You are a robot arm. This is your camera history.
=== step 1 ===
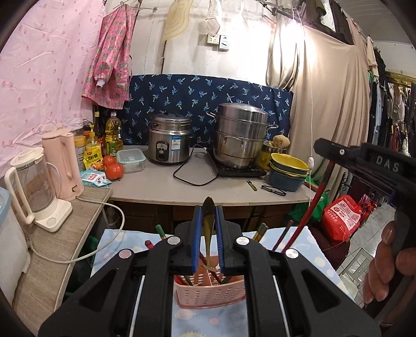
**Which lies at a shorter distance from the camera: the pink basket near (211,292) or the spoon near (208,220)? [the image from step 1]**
The spoon.

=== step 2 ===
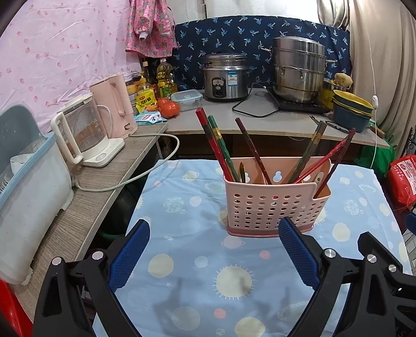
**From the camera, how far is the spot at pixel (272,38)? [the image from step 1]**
90.2 cm.

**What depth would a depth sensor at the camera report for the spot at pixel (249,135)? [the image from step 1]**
75.2 cm.

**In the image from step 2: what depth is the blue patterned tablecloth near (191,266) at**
27.3 cm.

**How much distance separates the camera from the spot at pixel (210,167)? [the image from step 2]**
49.3 cm.

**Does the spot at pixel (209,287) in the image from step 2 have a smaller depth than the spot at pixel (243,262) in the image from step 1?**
No.

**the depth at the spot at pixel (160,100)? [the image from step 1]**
96.5 cm.

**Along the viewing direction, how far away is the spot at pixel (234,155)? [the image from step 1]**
79.7 cm.

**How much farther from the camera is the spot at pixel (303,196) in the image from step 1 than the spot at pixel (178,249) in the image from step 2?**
43.7 cm.

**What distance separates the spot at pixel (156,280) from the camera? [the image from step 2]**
25.3 cm.

